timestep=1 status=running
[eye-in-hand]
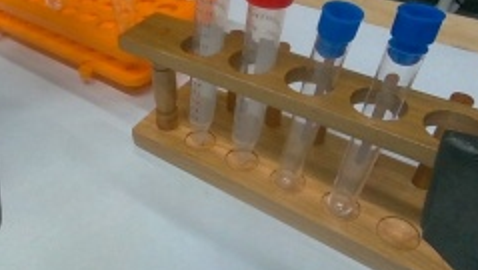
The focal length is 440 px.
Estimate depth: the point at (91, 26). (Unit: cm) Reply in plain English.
Depth: 31.1 cm.
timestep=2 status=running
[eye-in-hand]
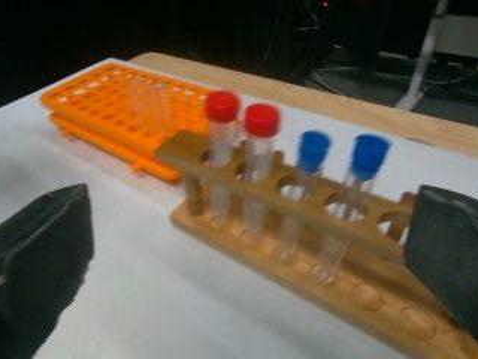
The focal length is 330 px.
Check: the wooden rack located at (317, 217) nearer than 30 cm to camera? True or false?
True.
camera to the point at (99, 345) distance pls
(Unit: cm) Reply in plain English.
It's 21.5 cm away.
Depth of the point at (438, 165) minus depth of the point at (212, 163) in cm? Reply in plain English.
Roughly 12.0 cm farther from the camera.
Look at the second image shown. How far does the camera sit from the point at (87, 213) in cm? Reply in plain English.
The depth is 8.0 cm.
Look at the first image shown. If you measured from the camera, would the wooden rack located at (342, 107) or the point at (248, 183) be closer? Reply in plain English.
The wooden rack located at (342, 107) sits closer.
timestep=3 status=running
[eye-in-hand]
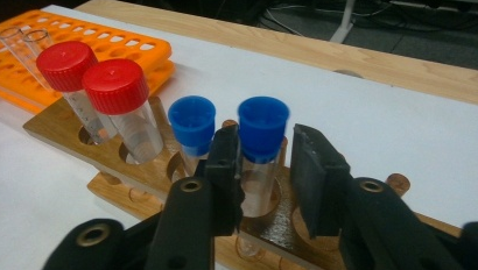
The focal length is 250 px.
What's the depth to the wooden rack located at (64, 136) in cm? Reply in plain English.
Depth: 13.5 cm.
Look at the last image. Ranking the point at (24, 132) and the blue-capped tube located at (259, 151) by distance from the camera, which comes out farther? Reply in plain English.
My answer is the point at (24, 132).
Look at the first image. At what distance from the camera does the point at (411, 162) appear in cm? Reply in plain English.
Close to 28.3 cm.
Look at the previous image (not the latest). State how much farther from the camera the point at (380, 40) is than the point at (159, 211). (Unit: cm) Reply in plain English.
Just about 119.3 cm.
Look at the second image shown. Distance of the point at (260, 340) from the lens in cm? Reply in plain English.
It's about 21.6 cm away.
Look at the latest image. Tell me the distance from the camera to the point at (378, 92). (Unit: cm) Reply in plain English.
Looks like 26.4 cm.
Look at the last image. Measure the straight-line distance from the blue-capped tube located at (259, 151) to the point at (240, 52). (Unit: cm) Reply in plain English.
Straight line: 27.8 cm.
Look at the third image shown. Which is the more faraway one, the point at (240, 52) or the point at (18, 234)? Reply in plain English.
The point at (240, 52) is farther.
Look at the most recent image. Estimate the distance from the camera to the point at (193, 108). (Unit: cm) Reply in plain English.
It's about 8.9 cm away.
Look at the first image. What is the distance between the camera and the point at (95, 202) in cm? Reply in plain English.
Depth: 25.4 cm.
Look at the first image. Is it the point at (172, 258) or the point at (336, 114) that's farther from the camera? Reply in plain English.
I think the point at (172, 258).
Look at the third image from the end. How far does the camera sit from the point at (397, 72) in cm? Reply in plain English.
I'd say 18.3 cm.
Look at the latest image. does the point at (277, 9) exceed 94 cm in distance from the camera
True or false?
True.
